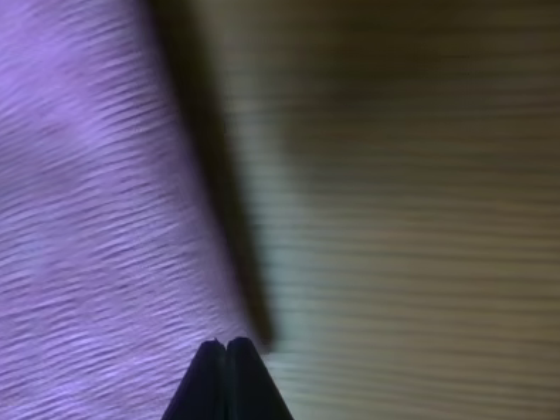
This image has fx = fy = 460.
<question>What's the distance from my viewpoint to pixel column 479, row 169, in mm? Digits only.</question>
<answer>128</answer>
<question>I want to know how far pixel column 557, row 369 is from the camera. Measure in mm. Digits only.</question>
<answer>152</answer>
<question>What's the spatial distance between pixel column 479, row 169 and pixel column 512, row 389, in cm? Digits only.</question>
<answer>7.6</answer>
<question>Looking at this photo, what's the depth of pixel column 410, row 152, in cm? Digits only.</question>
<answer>12.7</answer>
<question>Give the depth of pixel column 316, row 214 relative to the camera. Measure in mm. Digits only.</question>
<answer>134</answer>
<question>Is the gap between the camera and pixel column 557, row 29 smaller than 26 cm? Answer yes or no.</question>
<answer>Yes.</answer>
